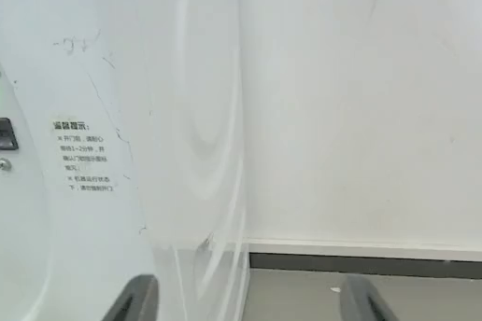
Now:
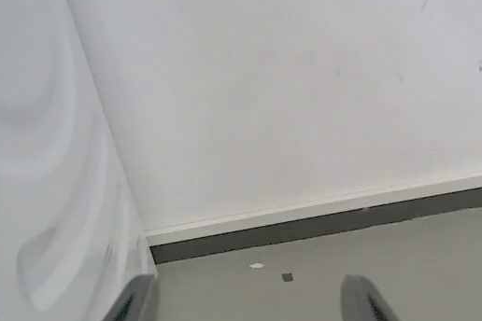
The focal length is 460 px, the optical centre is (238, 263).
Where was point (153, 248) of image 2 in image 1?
[252, 254]
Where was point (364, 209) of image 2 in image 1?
[447, 261]
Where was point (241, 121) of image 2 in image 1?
[356, 165]
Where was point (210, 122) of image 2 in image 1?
[329, 161]
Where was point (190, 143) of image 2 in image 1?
[307, 174]
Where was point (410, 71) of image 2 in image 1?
out of view
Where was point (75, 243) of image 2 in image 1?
[217, 247]
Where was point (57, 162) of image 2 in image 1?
[218, 183]
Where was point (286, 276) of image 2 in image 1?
hidden
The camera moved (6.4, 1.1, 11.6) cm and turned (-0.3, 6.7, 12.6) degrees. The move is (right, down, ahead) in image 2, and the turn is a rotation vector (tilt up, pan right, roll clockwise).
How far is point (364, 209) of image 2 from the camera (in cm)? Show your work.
Same point in image 1: (447, 261)
Lens distortion: small
Corrected for the turn = (447, 261) rotated by (0.3, -6.7, -12.6) degrees = (380, 221)
Parallax in x = 380 - 364 = 16 px
Pixels from centre = 380 - 238 = 142 px
Depth = (focal length × move right - pixels from centre × move ahead) / parallax = (460 × 6.4 - 142 × 11.6) / 16 = (2944 - 1647.2) / 16 = 1296.8 / 16 = 81.0 cm
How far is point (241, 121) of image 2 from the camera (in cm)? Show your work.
Same point in image 1: (356, 165)
Lens distortion: small
Corrected for the turn = (356, 165) rotated by (0.3, -6.7, -12.6) degrees = (277, 147)
Parallax in x = 277 - 241 = 36 px
Pixels from centre = 277 - 238 = 39 px
Depth = (focal length × move right - pixels from centre × move ahead) / parallax = (460 × 6.4 - 39 × 11.6) / 36 = (2944 - 452.4) / 36 = 2491.6 / 36 = 69.2 cm
